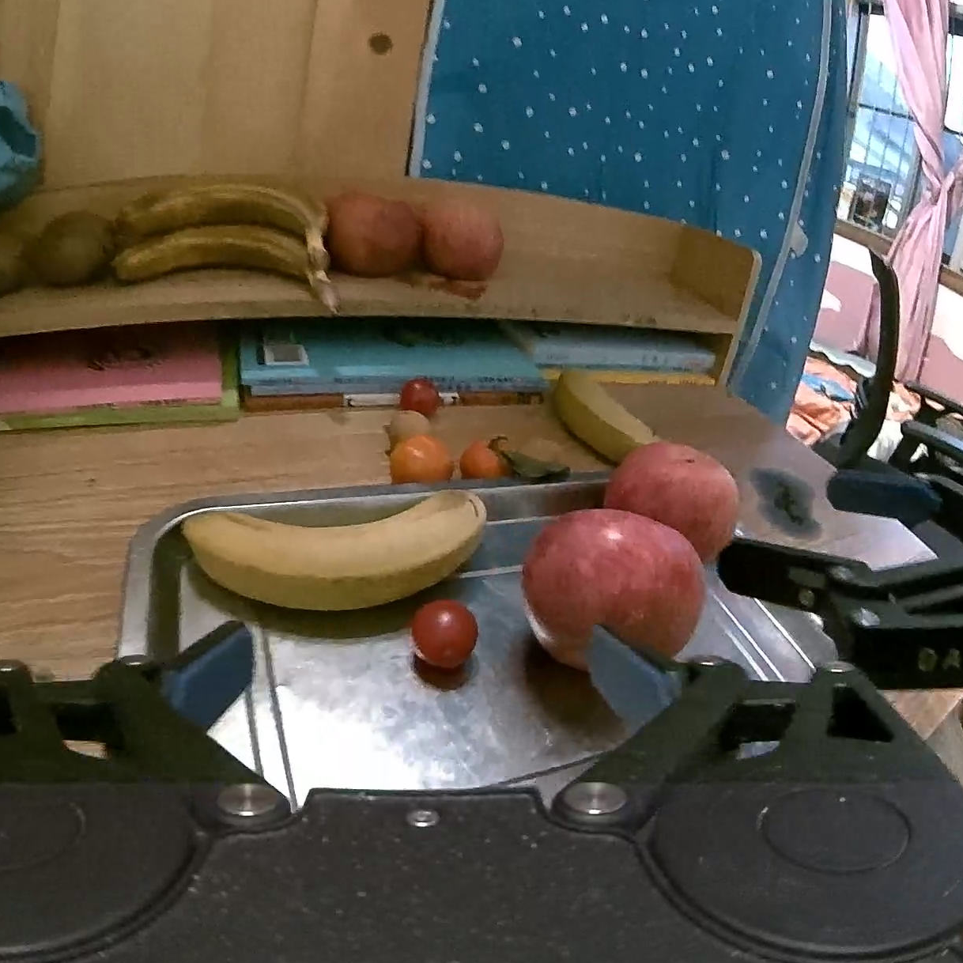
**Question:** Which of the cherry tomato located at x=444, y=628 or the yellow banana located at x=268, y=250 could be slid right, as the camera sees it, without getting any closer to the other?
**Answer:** the cherry tomato

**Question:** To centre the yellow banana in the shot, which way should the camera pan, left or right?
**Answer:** left

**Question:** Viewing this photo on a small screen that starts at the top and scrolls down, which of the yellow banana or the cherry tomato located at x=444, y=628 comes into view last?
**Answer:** the cherry tomato

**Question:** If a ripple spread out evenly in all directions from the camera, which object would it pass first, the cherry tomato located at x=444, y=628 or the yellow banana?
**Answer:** the cherry tomato

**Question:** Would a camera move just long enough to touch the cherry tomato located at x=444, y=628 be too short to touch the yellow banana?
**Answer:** yes

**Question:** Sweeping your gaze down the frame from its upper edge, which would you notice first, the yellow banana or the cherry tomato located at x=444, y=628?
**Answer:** the yellow banana

